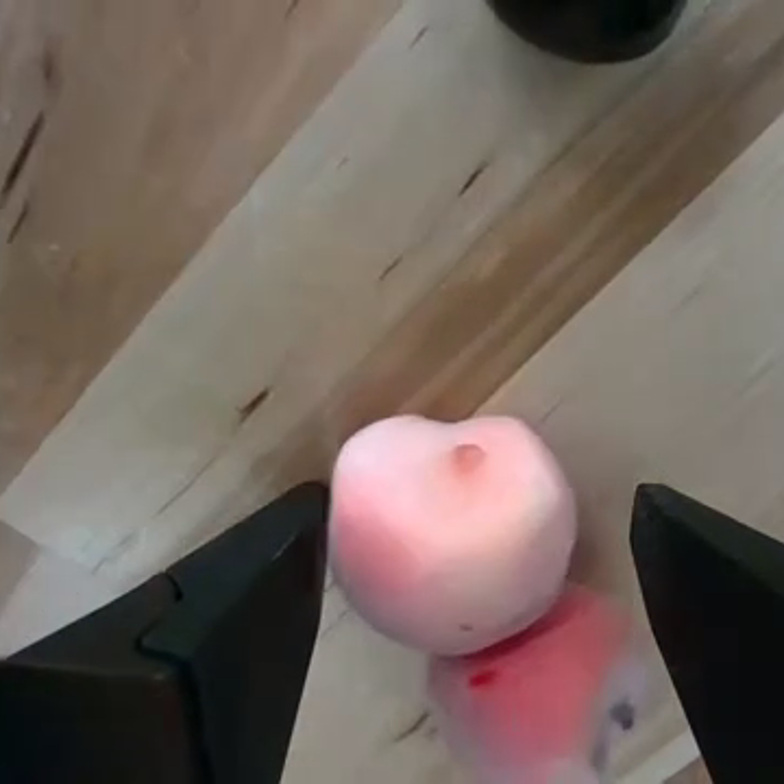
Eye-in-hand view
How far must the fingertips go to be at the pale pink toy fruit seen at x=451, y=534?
The fingertips are 2.7 centimeters from the pale pink toy fruit seen at x=451, y=534.
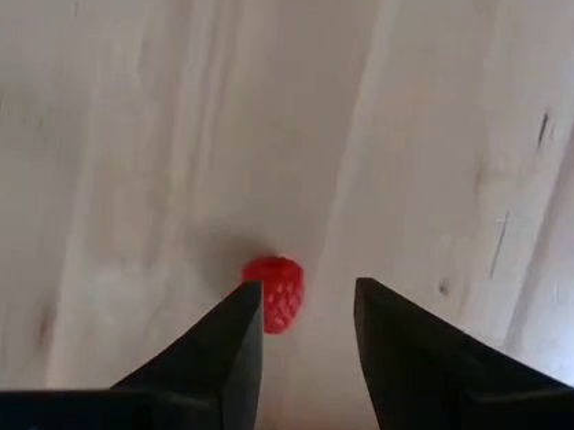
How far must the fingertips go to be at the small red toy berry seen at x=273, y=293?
The fingertips are 4.6 centimeters from the small red toy berry seen at x=273, y=293.
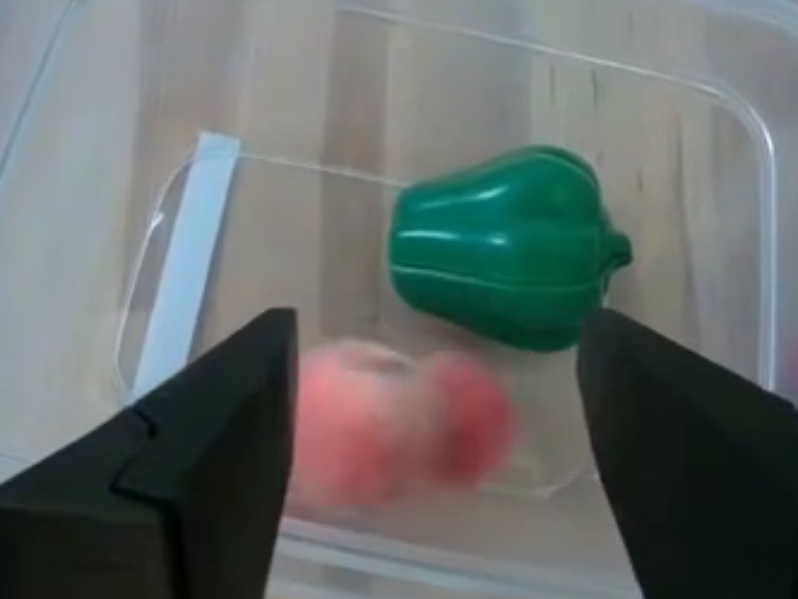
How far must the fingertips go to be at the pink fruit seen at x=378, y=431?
The fingertips are 7.5 centimeters from the pink fruit seen at x=378, y=431.
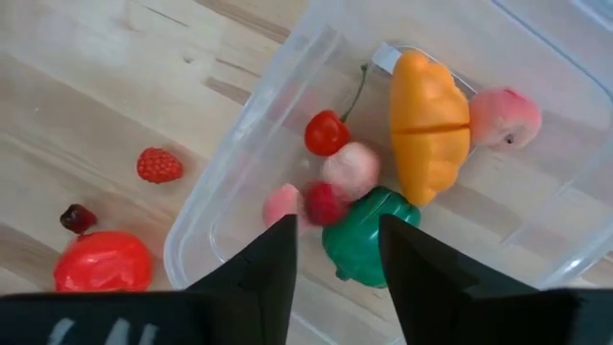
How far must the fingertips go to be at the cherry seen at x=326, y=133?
The fingertips are 6.8 centimeters from the cherry seen at x=326, y=133.
